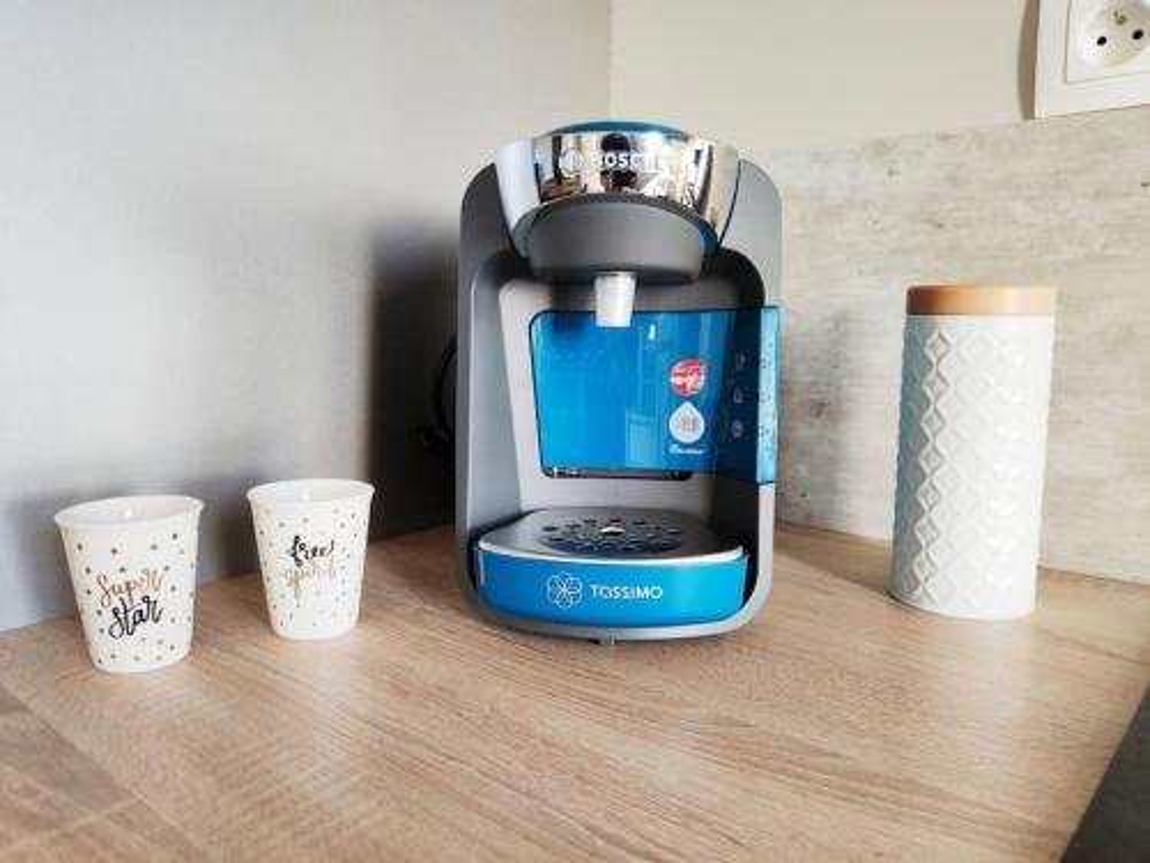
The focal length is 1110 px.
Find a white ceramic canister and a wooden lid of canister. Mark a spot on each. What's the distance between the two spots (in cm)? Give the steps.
White ceramic canister: pixel (971, 449), depth ≈ 61.8 cm
Wooden lid of canister: pixel (980, 300), depth ≈ 61.0 cm
Gap across the image ≈ 8.3 cm
Depth gap = 61.8 - 61.0 = 0.8 cm
Total distance = √(gap across the image² + depth gap²) = √(8.3² + 0.8²) = 8.3 cm
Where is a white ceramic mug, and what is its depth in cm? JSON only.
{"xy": [134, 578], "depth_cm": 52.0}
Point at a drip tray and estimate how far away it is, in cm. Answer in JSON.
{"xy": [612, 569], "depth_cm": 55.7}
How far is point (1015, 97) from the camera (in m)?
0.703
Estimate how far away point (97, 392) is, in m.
0.598
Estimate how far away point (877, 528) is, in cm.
78.1
